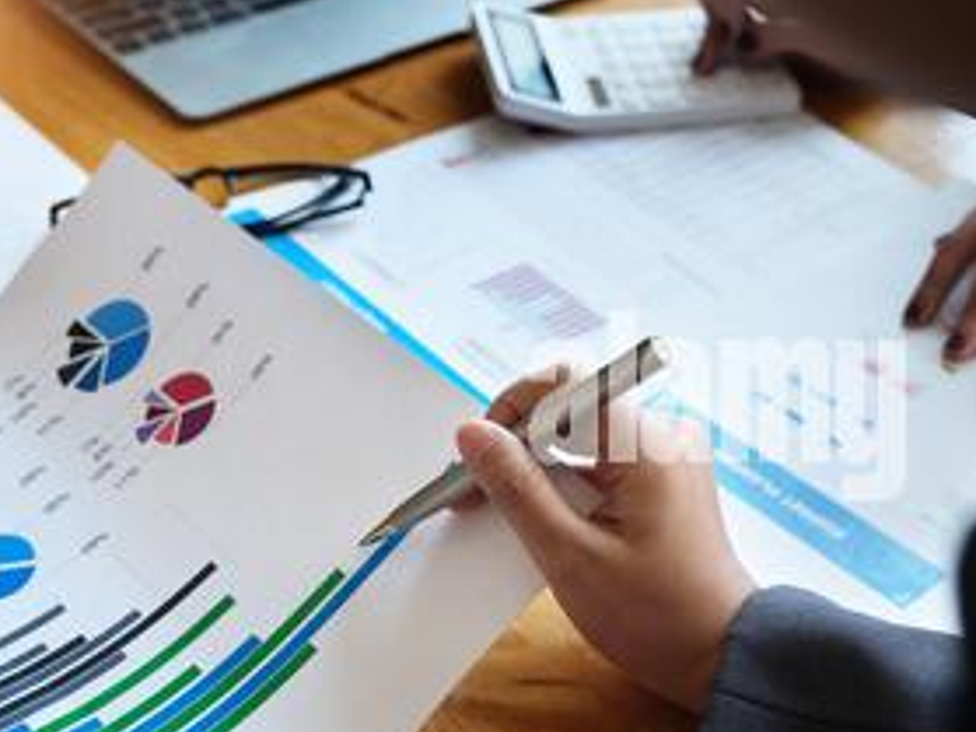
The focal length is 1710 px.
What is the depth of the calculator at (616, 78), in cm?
110.2
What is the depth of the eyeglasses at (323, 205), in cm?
99.9
